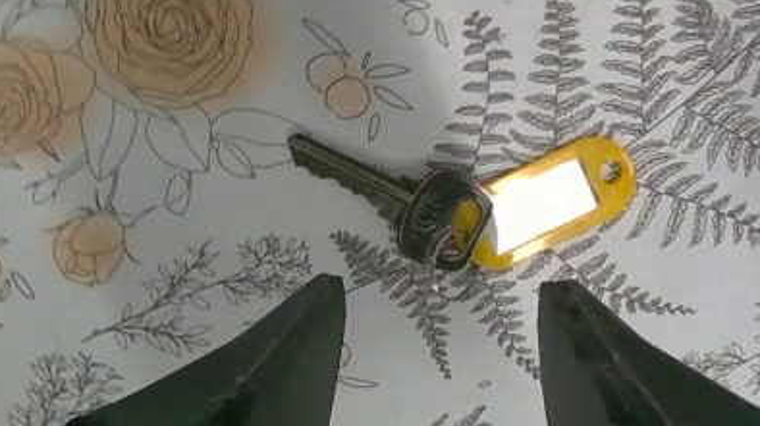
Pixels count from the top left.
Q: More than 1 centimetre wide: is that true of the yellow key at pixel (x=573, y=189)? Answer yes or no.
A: yes
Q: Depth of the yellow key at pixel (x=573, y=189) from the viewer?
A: Looks like 191 millimetres.
